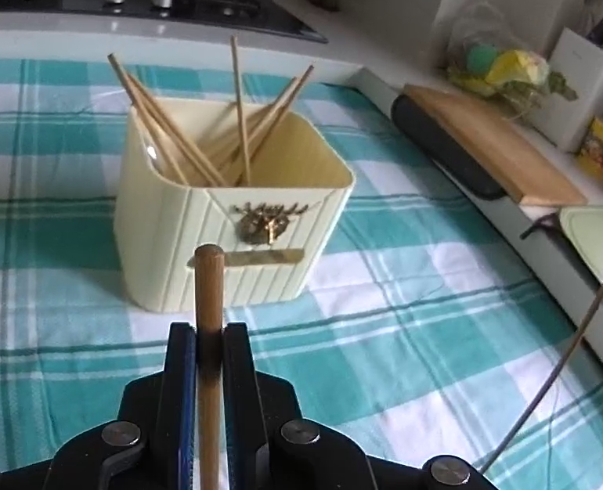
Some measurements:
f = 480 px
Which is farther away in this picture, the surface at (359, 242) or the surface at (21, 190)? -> surface at (359, 242)
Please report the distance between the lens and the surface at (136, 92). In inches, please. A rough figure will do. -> 14
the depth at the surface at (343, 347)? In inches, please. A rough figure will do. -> 16
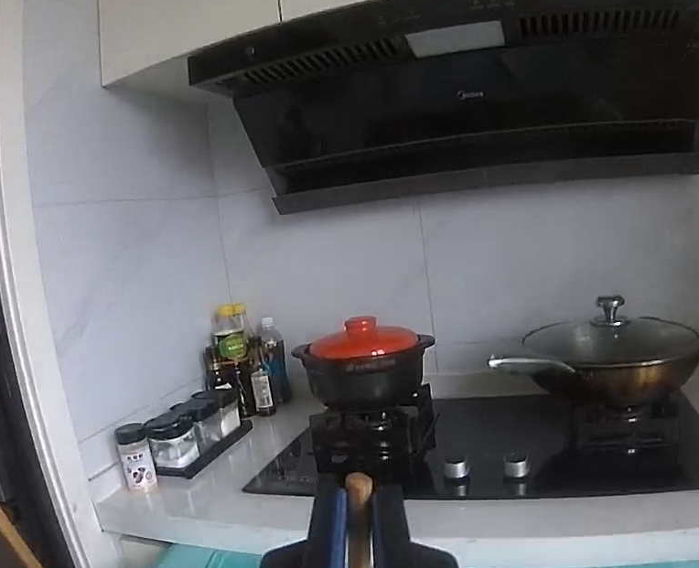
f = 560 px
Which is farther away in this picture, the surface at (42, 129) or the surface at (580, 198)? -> surface at (580, 198)
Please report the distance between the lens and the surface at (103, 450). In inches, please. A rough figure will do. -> 34
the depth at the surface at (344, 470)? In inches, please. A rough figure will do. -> 34
